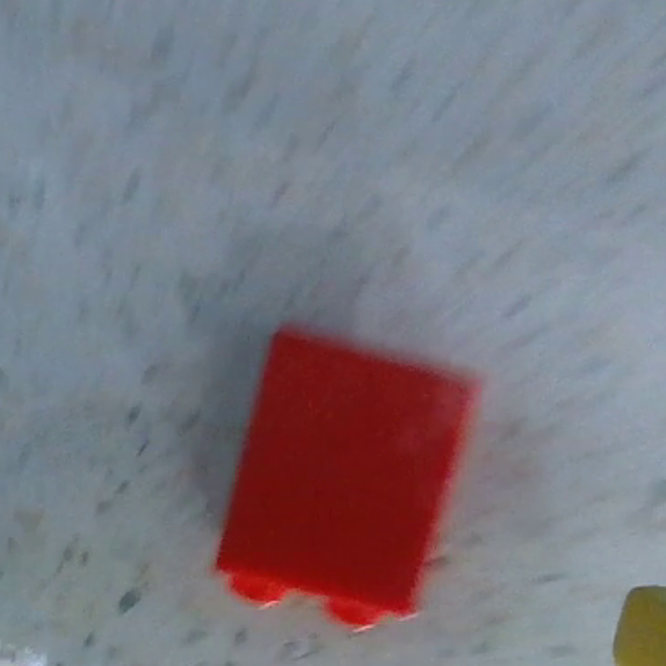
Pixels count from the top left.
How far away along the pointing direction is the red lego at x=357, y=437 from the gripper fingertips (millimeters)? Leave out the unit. 20
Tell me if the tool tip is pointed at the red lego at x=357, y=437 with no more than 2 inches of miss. yes
